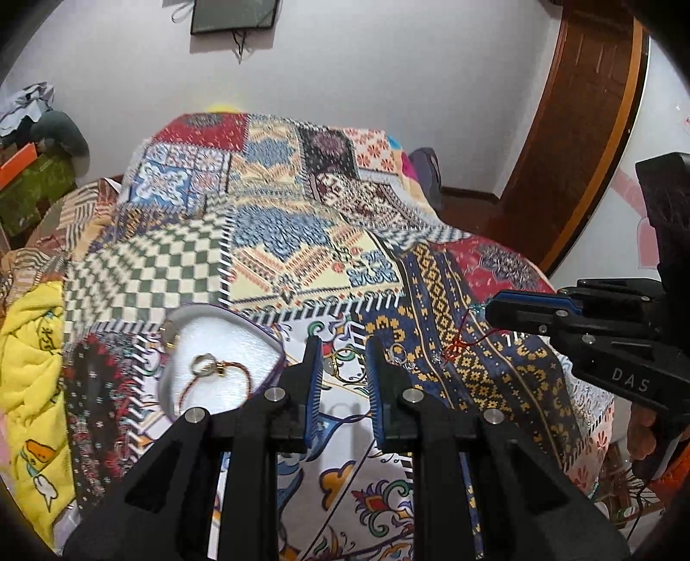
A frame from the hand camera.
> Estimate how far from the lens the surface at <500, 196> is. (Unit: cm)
Close to 193.5 centimetres.
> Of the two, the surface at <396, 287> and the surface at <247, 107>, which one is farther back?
The surface at <247, 107> is farther.
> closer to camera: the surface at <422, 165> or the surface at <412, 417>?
The surface at <412, 417> is the nearer one.
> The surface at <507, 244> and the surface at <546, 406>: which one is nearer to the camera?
The surface at <546, 406> is the nearer one.
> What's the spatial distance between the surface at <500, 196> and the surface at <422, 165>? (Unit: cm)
Roughly 101.9 centimetres in a straight line.
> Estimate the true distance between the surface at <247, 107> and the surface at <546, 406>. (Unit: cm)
It comes to 151.8 centimetres.
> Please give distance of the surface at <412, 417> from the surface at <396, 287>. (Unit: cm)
19.9 centimetres or so.
